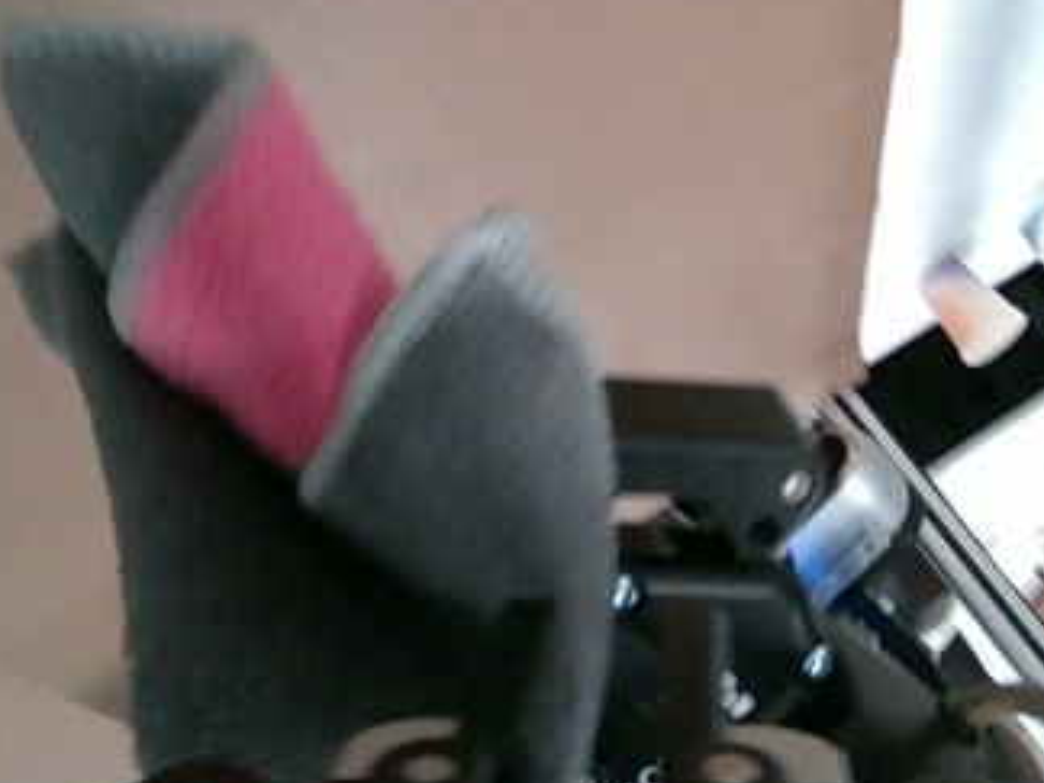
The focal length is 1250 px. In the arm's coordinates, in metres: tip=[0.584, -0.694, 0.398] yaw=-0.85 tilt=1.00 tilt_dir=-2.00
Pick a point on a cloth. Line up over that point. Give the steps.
Cloth: at (298, 336)
Where the gripper would land: (583, 672)
Error right in the image: about -0.012 m
Error up in the image: about 0.025 m
Image right, in the arm's axes = (cos(yaw), sin(yaw)) = (cos(-0.85), sin(-0.85)) = (0.660, -0.751)
Image up, in the arm's axes = (-sin(yaw), cos(yaw)) = (0.751, 0.660)
Move = error right * image right + error up * image up = -0.012 * (0.660, -0.751) + 0.025 * (0.751, 0.660) = (0.011, 0.026) m
Goal = tip + move = (0.584, -0.694) + (0.011, 0.026) = (0.595, -0.668) m
Length of the move = sqrt(0.011^2 + 0.026^2) = 0.028 m
Lined up before moving (within 0.02 m)? 0.028 >= 0.02, so no
